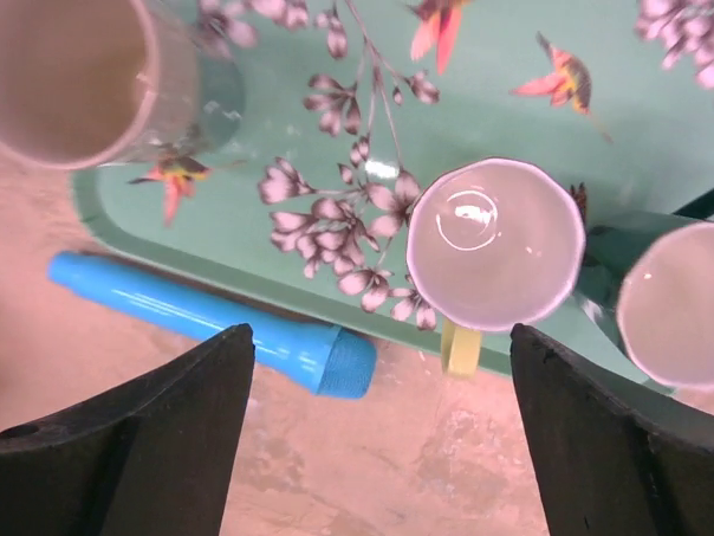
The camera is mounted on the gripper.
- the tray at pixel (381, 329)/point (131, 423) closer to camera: point (131, 423)
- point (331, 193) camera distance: 354 mm
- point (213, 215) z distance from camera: 366 mm
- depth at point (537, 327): 358 mm
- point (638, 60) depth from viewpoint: 316 mm
